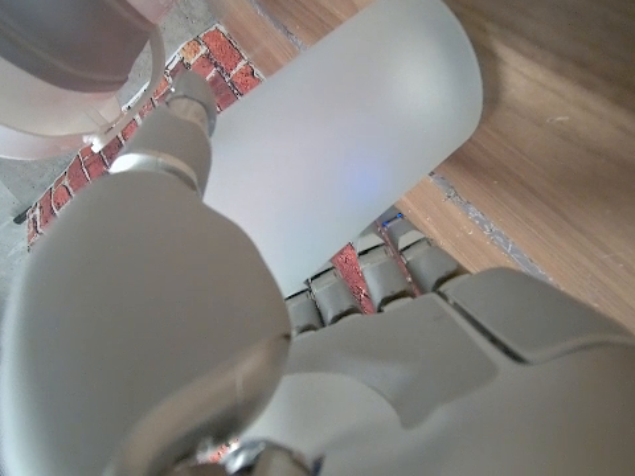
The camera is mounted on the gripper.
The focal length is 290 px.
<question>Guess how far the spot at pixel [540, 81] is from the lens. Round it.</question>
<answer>4 inches</answer>
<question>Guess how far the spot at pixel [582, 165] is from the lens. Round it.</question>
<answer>5 inches</answer>
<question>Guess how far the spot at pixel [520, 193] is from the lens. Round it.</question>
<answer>6 inches</answer>
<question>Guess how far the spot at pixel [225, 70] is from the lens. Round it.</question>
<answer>31 inches</answer>
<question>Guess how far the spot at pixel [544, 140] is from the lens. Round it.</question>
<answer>5 inches</answer>
